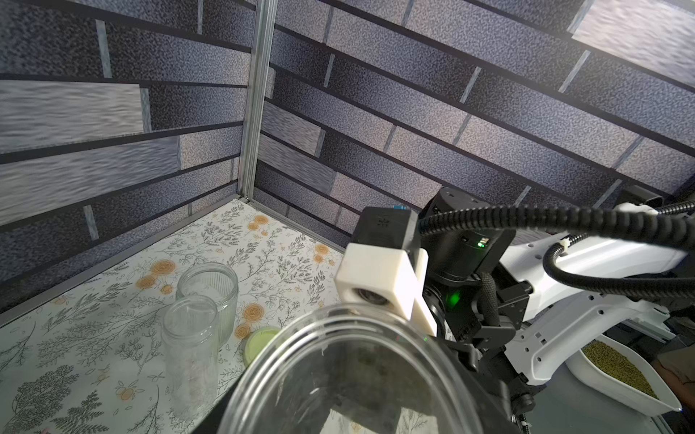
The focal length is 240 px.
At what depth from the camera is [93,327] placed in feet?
1.23

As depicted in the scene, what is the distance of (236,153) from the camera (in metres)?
0.74

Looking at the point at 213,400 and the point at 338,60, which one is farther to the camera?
the point at 338,60

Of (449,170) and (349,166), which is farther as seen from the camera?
(349,166)

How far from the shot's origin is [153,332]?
0.40 m

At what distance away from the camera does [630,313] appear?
311 mm

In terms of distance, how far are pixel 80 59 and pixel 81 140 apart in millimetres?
110

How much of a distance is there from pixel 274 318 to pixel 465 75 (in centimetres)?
62.7

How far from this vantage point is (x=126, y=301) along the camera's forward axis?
42.0 centimetres

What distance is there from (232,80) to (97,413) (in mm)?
630

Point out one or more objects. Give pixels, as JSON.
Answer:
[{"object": "pale green lid", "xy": [259, 339]}]

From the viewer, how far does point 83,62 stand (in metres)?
0.35

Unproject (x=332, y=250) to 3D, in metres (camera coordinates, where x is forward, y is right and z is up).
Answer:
(0.716, -0.055, -0.096)

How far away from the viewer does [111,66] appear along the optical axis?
0.38 metres

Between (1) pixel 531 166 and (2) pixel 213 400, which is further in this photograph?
(1) pixel 531 166

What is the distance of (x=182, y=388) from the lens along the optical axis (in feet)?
0.95

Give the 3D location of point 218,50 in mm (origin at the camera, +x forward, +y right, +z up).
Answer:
(541, -294, 344)

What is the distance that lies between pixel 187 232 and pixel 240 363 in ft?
1.10
